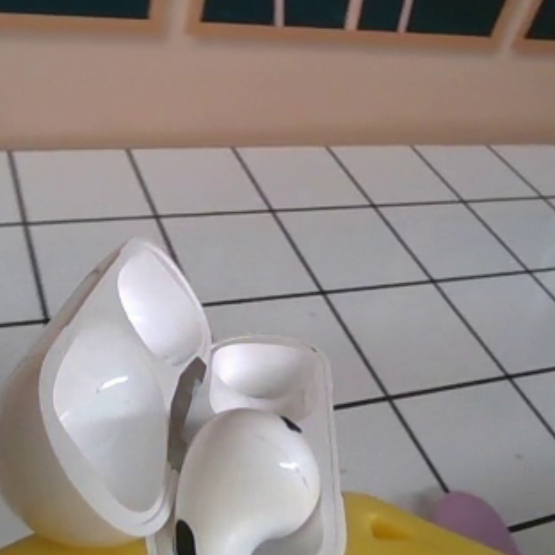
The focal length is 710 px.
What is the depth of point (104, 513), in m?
0.067
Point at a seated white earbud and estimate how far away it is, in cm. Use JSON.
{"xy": [249, 470], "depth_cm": 7.1}
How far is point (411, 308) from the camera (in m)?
0.525
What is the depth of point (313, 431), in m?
0.089
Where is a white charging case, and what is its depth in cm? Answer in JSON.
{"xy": [95, 418], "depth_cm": 7.6}
